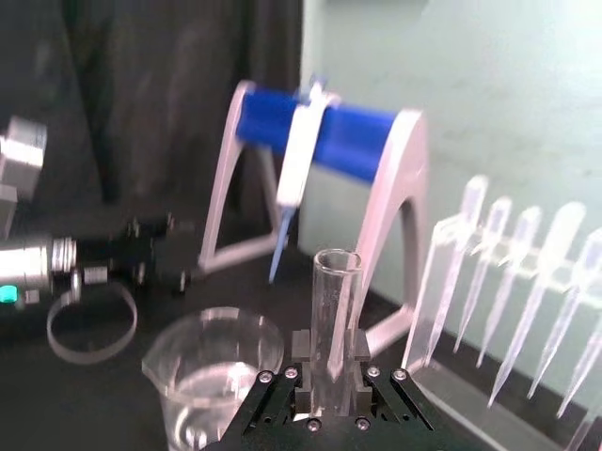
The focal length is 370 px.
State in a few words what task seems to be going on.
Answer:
Handling a glass tube in a lab setup
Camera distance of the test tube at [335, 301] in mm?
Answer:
132 mm
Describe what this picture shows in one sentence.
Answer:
A gripper holds a clear glass tube beside a clear beaker on a dark surface, with a pipette on a blue and white stand, a rack of plastic droppers, and part of another robot arm nearby.
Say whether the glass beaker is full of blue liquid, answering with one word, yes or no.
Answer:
No
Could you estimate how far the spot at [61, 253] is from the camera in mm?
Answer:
370 mm
